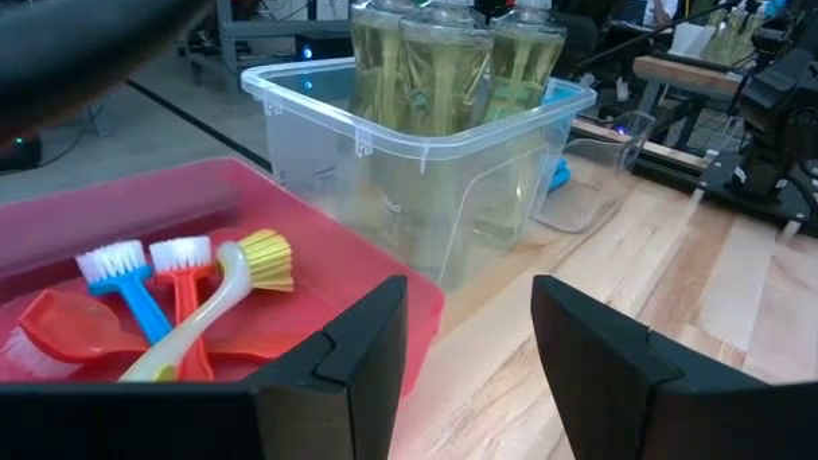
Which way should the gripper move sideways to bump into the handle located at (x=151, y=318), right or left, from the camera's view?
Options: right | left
left
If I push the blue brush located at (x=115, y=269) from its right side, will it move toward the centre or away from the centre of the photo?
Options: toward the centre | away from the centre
away from the centre
